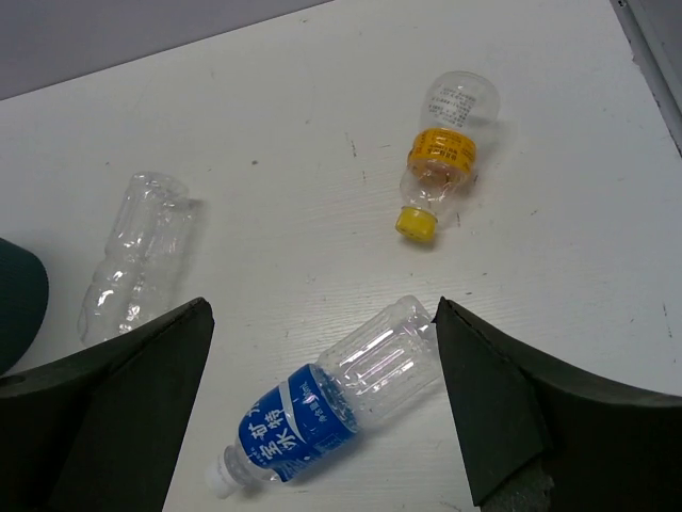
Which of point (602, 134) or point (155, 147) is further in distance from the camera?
point (155, 147)

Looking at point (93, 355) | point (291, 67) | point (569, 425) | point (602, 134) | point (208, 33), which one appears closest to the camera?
point (569, 425)

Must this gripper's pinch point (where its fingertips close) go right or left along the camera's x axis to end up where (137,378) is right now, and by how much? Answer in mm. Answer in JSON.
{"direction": "left", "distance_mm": 40}

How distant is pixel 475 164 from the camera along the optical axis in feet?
1.288

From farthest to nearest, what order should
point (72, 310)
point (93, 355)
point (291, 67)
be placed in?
1. point (291, 67)
2. point (72, 310)
3. point (93, 355)

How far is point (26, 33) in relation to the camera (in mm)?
534

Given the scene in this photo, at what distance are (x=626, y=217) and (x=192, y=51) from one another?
54.3 centimetres

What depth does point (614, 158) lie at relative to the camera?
36.2 centimetres

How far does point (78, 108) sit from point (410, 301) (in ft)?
1.800

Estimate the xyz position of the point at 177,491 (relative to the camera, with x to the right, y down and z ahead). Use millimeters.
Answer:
(-142, 198, 357)

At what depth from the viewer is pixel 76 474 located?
7.4 cm

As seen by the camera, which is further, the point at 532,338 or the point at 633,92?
the point at 633,92

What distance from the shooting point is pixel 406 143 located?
421mm

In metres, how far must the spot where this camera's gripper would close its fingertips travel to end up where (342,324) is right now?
0.225

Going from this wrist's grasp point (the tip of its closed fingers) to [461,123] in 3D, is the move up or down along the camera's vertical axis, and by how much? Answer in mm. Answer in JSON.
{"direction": "up", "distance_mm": 133}

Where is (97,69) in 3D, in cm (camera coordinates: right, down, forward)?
(-34.8, -27.5, 58.9)

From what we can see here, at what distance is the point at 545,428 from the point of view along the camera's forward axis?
7.0 cm

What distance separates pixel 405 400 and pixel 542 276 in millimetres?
152

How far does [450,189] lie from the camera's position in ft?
1.178

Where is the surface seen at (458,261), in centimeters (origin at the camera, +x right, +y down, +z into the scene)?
(10.2, -0.1, 36.4)

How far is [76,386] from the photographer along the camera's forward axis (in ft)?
0.244

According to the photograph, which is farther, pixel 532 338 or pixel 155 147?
pixel 155 147

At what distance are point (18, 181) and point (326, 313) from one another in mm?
478

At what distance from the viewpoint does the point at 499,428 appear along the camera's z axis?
0.090 meters

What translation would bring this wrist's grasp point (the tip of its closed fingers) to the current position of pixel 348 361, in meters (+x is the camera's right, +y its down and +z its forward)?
(0.012, 0.060, 0.177)

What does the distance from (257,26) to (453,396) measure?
1.834 ft

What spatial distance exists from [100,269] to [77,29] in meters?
0.354
